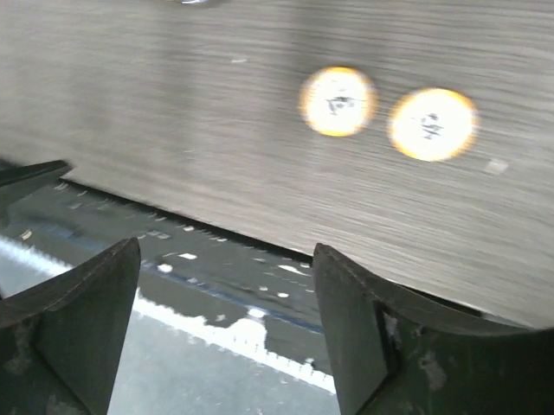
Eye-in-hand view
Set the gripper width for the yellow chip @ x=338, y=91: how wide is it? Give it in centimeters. Roughly 4.3cm
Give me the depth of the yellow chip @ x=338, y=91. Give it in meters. Roughly 0.216m
